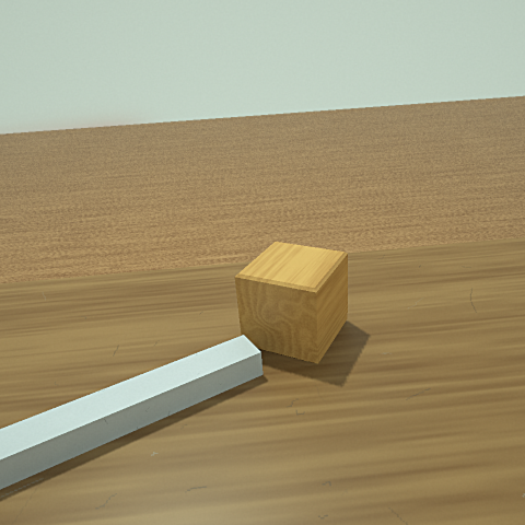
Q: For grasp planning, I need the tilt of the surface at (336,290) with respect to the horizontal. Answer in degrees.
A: 90 deg.
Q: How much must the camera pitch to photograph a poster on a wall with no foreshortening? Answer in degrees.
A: 26 deg.
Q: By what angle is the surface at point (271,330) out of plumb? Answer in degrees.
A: 0 deg.
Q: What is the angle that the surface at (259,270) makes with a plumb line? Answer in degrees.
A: 90 deg.
